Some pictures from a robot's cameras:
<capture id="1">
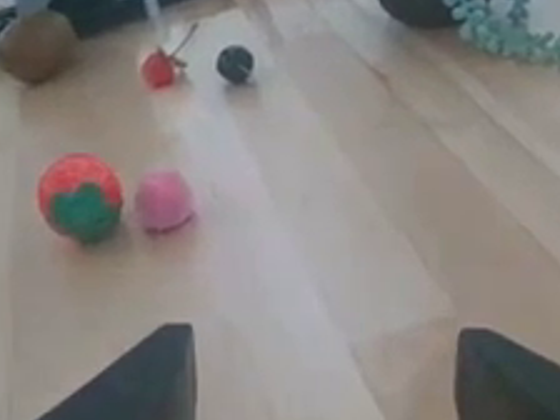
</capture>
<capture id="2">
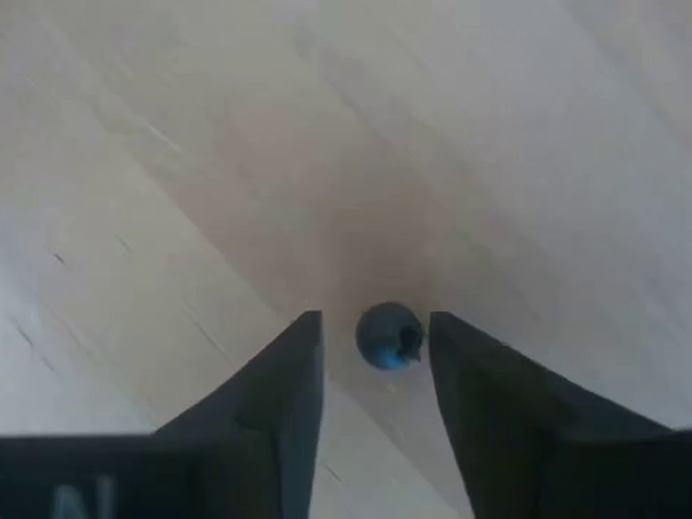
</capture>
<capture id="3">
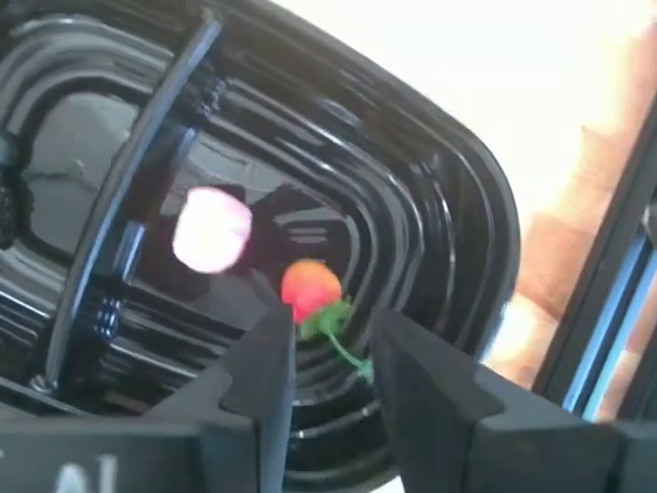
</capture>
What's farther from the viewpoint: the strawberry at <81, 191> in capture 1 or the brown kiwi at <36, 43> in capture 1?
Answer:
brown kiwi
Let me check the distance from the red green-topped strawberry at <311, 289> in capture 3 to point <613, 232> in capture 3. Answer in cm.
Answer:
15.1
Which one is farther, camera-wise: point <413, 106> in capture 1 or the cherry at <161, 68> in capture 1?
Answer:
cherry at <161, 68> in capture 1
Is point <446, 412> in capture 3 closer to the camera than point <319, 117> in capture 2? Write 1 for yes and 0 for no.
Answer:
1
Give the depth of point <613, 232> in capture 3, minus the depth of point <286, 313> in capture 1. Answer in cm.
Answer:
-11.5
